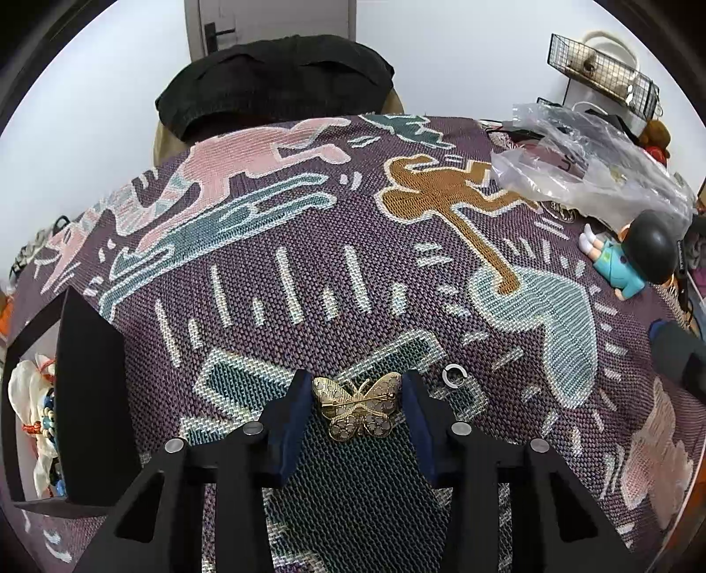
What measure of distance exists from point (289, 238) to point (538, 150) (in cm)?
30.1

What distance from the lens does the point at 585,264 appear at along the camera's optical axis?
0.181m

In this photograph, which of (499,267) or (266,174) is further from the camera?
(266,174)

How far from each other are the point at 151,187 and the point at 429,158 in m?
0.328

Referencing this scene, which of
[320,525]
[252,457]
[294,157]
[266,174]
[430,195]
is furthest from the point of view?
[294,157]

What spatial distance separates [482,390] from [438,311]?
0.052 m

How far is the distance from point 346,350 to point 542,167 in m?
0.288

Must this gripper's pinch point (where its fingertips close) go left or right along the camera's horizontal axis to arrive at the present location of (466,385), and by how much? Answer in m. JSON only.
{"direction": "right", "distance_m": 0.057}

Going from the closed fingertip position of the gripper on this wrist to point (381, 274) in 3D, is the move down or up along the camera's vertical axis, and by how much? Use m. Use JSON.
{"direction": "up", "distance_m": 0.055}

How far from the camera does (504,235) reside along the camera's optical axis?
0.633 feet

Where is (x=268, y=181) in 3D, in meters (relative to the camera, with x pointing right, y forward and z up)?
(-0.084, 0.234, 0.121)

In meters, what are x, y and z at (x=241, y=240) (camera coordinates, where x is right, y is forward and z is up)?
(-0.085, 0.186, 0.049)

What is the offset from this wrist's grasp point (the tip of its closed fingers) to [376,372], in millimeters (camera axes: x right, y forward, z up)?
(11, 2, 2)

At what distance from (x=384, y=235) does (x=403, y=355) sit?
9.1 cm

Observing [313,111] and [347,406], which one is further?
[313,111]

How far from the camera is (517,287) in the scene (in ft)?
0.535

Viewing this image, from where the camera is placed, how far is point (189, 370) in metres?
0.129

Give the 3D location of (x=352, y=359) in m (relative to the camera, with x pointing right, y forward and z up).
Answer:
(-0.001, 0.135, -0.027)

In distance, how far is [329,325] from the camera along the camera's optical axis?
0.146 meters

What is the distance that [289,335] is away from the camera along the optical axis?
0.468 ft

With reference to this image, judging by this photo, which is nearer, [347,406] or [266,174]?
[347,406]

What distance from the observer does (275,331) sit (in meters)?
0.144

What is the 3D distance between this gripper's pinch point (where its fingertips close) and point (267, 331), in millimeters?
54

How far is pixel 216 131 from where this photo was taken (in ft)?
1.210

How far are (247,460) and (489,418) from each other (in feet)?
0.366

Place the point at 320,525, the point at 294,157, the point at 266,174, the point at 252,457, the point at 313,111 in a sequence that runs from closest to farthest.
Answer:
the point at 252,457
the point at 320,525
the point at 266,174
the point at 294,157
the point at 313,111

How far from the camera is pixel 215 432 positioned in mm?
111
